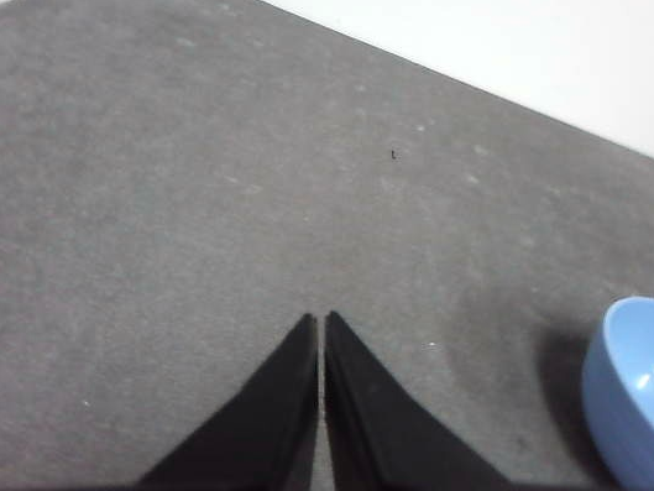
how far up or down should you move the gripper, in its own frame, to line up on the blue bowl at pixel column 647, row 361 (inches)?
5.2 down
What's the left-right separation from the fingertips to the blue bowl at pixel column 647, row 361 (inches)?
7.3 to the right
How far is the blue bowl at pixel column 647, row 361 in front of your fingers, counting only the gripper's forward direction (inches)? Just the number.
6.5
